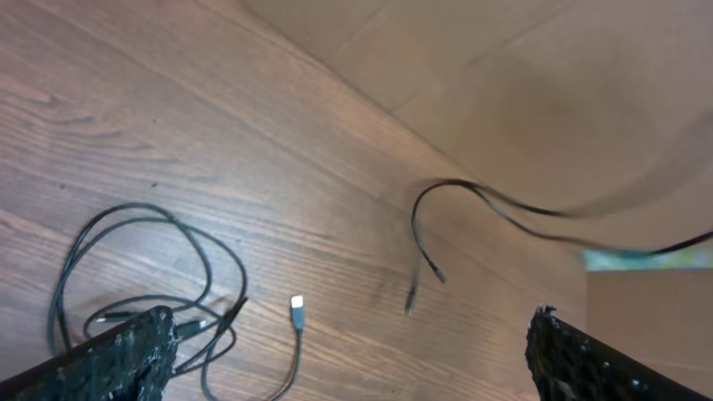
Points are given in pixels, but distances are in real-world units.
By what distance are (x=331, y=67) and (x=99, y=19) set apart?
1.022ft

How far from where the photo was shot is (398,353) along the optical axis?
1.879 ft

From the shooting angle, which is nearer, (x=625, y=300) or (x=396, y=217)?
(x=396, y=217)

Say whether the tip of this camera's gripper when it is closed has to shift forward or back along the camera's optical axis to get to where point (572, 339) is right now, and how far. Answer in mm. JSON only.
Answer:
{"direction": "back", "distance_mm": 17}

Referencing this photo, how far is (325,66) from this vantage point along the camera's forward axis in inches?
23.24

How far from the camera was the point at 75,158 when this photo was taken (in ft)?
1.239

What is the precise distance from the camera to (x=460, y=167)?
74.3 centimetres

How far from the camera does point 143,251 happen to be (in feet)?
1.306

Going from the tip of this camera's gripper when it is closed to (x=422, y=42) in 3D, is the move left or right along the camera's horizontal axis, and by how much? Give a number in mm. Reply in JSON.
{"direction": "right", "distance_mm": 92}

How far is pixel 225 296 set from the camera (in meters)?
0.440

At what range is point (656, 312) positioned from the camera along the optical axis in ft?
2.695

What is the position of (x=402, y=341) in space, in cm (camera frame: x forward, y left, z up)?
(58.2, -7.2, -22.6)

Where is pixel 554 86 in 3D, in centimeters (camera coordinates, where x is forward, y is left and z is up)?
(50.8, -27.7, 16.2)

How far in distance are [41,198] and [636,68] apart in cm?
69.1

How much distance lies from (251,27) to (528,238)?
2.377 ft

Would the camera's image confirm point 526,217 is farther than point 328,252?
Yes

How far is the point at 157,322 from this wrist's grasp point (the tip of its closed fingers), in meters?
0.048

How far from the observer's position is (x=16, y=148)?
35.2cm

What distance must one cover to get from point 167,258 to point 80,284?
8.2 cm

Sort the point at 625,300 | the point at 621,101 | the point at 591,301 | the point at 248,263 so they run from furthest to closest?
the point at 591,301 > the point at 625,300 > the point at 621,101 > the point at 248,263

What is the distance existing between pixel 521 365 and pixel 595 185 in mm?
393

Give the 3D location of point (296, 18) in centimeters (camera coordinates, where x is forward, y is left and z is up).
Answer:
(52.2, 8.8, 26.5)

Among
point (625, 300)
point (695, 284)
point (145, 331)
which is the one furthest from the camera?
point (625, 300)

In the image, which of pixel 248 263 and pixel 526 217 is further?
pixel 526 217

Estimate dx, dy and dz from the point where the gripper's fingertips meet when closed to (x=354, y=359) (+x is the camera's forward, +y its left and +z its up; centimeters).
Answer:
(43.1, 0.3, -19.7)

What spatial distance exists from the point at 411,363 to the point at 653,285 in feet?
2.217

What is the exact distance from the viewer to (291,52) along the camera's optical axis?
556 mm
